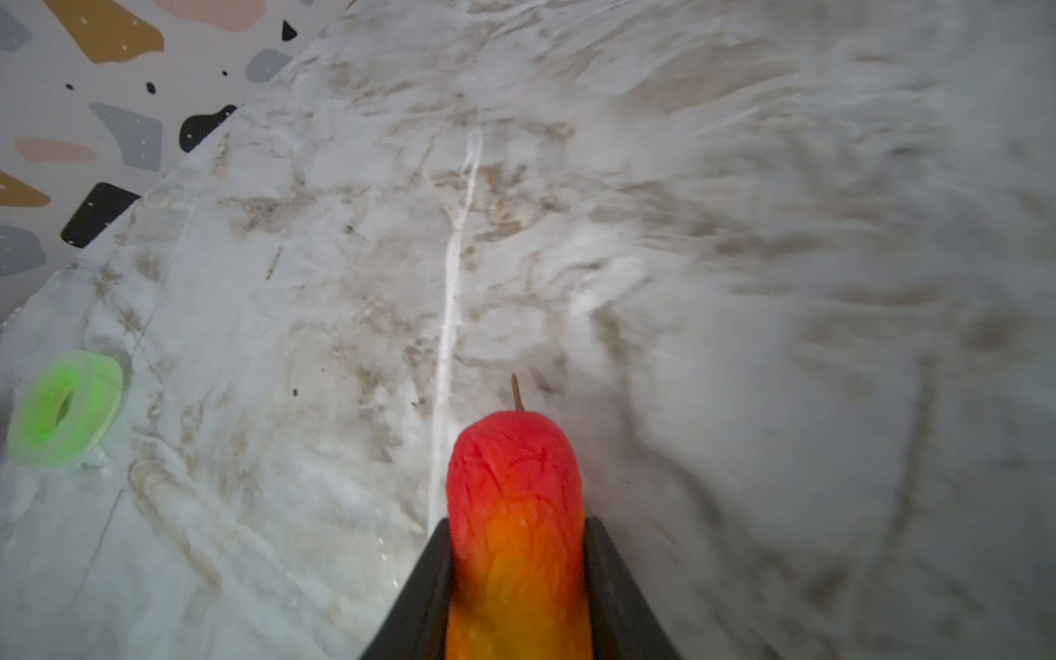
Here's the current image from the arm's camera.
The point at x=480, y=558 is 4.2 centimeters above the table.
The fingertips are 2.2 centimeters off the table.
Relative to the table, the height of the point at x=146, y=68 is 1.6 centimeters.
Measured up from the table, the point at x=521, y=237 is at 0.0 centimeters.
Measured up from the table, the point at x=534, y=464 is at 3.8 centimeters.
